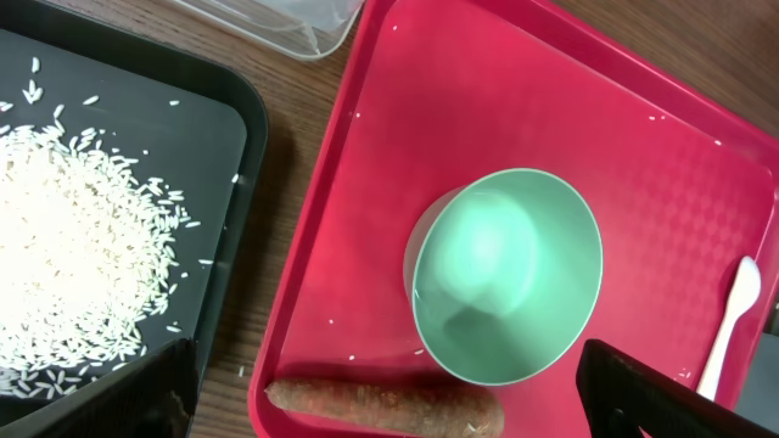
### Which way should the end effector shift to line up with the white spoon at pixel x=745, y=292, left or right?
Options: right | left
right

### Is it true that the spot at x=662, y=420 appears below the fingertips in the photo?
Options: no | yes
yes

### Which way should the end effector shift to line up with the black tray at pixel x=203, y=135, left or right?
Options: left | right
left

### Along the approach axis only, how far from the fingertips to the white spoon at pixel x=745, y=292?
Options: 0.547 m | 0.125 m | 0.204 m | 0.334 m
0.204 m

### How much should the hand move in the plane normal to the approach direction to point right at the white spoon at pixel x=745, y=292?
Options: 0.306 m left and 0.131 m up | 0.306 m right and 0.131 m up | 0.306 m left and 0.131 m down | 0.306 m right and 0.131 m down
0.306 m right and 0.131 m down

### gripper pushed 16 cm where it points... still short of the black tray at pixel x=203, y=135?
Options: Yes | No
No

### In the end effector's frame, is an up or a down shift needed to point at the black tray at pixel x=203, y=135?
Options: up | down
up

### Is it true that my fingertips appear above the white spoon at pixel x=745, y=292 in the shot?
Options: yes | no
no

